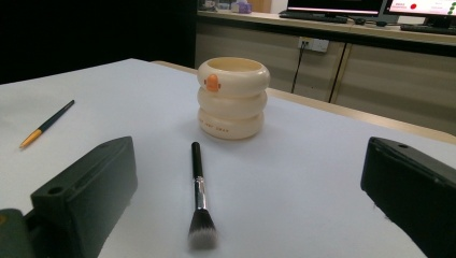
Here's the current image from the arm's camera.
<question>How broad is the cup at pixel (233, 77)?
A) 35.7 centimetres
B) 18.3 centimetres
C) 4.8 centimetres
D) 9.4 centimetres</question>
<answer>D</answer>
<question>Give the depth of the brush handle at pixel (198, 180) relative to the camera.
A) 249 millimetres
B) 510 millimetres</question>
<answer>A</answer>
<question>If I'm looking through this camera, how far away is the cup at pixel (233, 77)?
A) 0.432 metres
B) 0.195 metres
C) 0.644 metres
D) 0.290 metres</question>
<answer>D</answer>
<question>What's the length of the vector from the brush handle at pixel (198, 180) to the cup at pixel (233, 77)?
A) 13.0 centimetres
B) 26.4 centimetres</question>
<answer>A</answer>
